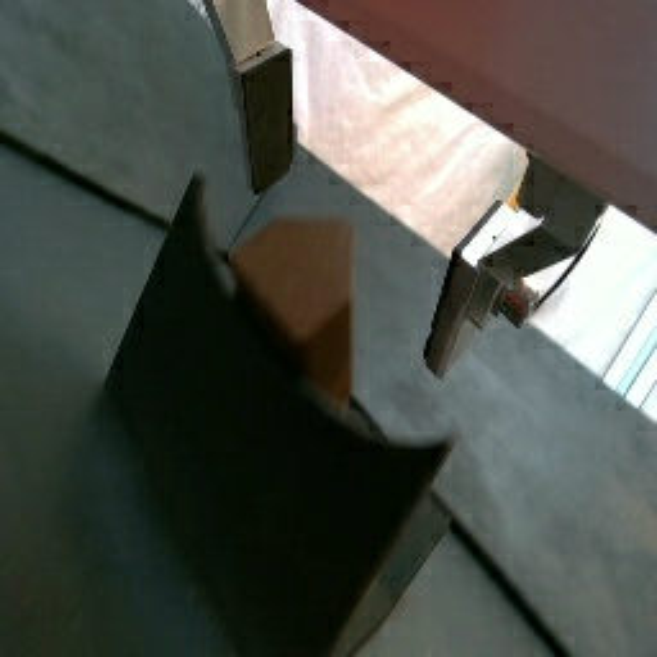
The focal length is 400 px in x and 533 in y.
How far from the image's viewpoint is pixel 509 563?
28.4 cm

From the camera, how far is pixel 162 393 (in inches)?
5.80

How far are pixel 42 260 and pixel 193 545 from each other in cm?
14.7

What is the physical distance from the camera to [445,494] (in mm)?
310

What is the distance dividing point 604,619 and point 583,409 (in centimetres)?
13.7

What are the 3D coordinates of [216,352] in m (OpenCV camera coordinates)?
(-0.035, 0.005, 0.135)

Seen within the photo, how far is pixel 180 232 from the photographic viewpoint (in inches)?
6.02

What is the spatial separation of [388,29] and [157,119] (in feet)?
1.191

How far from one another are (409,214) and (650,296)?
289mm

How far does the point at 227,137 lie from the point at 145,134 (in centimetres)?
11.7

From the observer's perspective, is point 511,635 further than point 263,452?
Yes

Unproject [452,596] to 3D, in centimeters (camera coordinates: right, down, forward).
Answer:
(7.5, 11.4, 22.7)

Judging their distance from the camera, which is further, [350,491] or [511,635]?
[511,635]

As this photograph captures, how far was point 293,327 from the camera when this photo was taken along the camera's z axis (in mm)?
116

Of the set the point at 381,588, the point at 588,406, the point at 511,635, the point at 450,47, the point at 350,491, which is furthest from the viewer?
the point at 588,406

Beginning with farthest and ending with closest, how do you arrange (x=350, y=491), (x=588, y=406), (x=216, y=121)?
(x=216, y=121) → (x=588, y=406) → (x=350, y=491)

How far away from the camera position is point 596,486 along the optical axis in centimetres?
31.7

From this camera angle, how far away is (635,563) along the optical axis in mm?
286

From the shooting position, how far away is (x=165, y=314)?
152mm

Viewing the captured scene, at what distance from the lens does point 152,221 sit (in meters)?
0.380

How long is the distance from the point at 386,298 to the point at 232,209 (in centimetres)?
19.6

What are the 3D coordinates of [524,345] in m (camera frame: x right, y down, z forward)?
(0.203, 0.010, 0.397)
